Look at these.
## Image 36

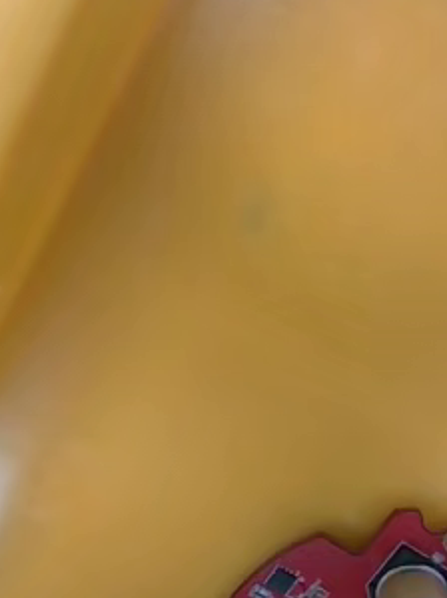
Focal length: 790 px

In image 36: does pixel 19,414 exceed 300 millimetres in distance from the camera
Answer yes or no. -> no
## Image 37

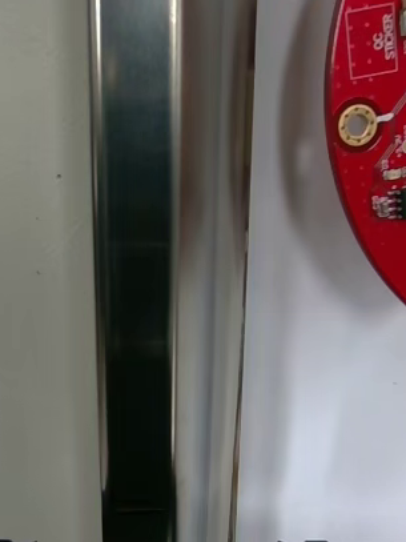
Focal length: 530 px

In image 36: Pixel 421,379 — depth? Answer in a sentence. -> From where the picture was taken, pixel 421,379 is about 161 millimetres away.
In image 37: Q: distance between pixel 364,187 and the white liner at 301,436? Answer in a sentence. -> The straight-line distance between pixel 364,187 and the white liner at 301,436 is 55 millimetres.
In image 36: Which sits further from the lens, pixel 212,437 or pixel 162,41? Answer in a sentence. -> Checking pixel 162,41 against pixel 212,437, the farther from the camera turns out to be pixel 212,437.
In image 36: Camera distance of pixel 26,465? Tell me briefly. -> Pixel 26,465 is at a depth of 166 millimetres.
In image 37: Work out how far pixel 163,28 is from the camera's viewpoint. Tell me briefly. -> The image puts pixel 163,28 at a depth of 64 millimetres.
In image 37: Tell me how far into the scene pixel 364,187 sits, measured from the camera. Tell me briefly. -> The z-distance from the camera to pixel 364,187 is 84 millimetres.
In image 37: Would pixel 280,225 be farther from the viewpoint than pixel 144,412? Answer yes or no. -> yes
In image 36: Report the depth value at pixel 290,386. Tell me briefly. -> Pixel 290,386 has a depth from the camera of 161 millimetres.
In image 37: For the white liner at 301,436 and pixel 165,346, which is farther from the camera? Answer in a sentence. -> Of the white liner at 301,436 and pixel 165,346, the camera is farther from the white liner at 301,436.
